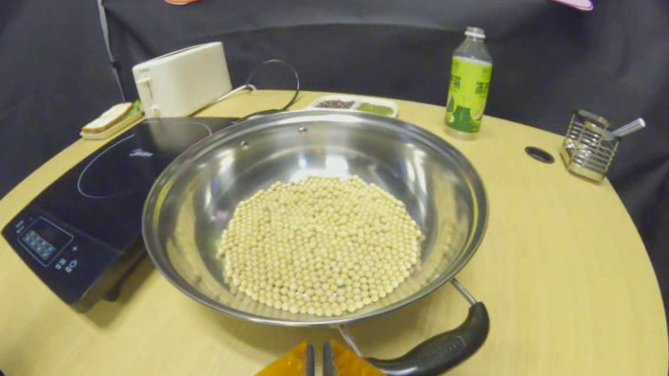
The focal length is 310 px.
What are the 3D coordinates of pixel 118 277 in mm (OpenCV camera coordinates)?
(-183, 79, 200)

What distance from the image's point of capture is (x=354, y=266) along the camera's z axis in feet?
0.756

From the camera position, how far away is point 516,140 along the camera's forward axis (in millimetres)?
487

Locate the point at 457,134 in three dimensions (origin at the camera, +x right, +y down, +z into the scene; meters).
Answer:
(0.205, -0.105, 0.473)

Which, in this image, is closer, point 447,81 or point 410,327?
point 410,327

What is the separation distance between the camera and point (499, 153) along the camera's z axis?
0.439 metres

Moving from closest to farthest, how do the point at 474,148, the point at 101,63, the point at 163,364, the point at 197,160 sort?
the point at 163,364, the point at 197,160, the point at 474,148, the point at 101,63

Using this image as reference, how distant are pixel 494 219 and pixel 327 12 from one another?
0.683 m

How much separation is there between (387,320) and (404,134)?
20.3 cm

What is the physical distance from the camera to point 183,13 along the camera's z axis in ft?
2.242

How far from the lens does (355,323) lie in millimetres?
205

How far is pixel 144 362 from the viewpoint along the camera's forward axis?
16.6cm

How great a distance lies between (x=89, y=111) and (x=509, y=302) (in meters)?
1.256

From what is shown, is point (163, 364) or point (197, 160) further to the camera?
point (197, 160)

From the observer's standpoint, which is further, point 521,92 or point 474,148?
point 521,92

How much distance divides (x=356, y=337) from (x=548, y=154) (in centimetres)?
48.7

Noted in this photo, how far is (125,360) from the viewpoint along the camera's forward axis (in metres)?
0.163

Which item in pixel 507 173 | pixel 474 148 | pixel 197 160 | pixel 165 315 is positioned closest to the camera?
pixel 165 315

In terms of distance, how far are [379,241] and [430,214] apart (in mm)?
54

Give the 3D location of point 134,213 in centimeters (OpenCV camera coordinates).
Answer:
(-18.9, 2.1, 24.4)

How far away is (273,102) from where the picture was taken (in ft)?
2.061

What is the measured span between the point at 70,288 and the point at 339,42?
2.568 feet

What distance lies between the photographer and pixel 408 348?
18.6cm
